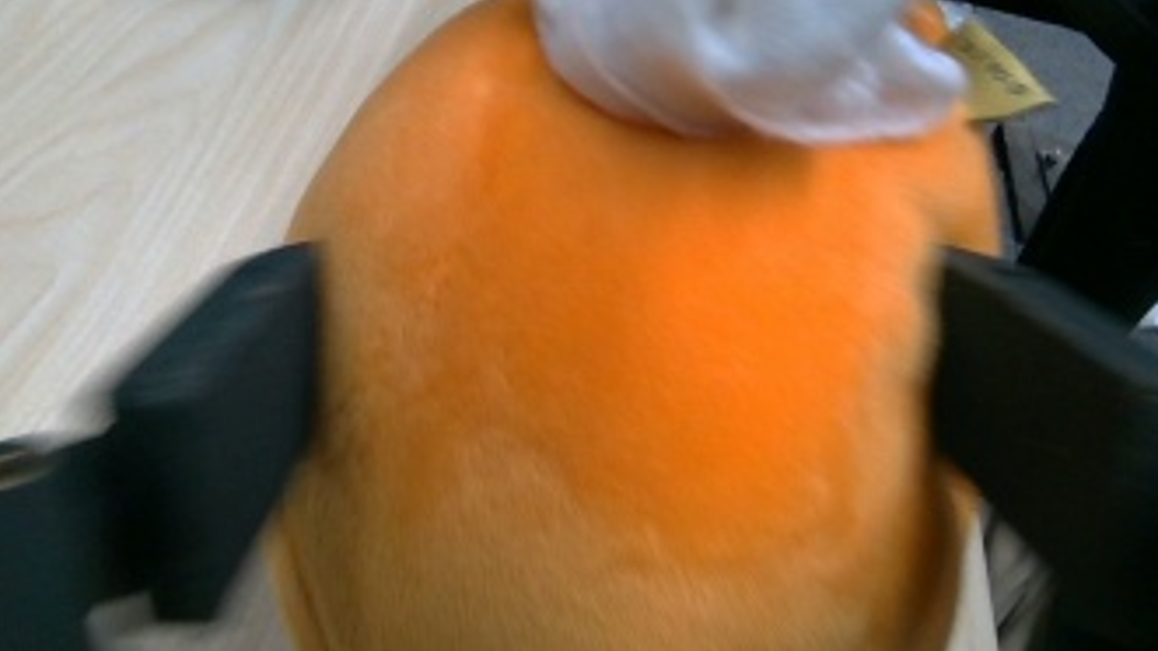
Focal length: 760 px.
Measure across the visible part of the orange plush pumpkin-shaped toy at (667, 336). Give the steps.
Real size ≈ 6.7 cm
Edges: (325, 314), (929, 354)
Size in pixels = √((929 - 325)² + (354 - 314)²) = 605 px
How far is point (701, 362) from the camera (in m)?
0.07
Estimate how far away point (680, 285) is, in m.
0.08
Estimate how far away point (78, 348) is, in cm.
17.3
